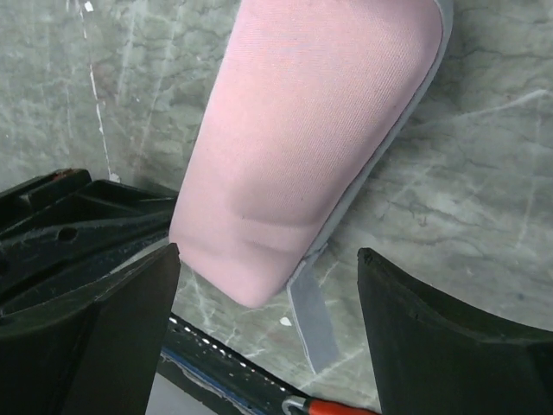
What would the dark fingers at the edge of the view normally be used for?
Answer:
They are used for gripping and picking up objects.
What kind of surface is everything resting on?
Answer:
It's a grey-green, marbled surface with scratches and scuff marks.
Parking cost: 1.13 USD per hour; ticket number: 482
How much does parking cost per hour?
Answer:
1.13 USD per hour
Checking alignment with the pink fabric @ (x=305, y=147): does the arm go left or right?
Answer:
Right
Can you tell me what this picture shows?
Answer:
A soft pink case-like item with grey edging and a grey tab lies on a scuffed, marbled grey-green surface, with dark gripper fingers and some black items around it.
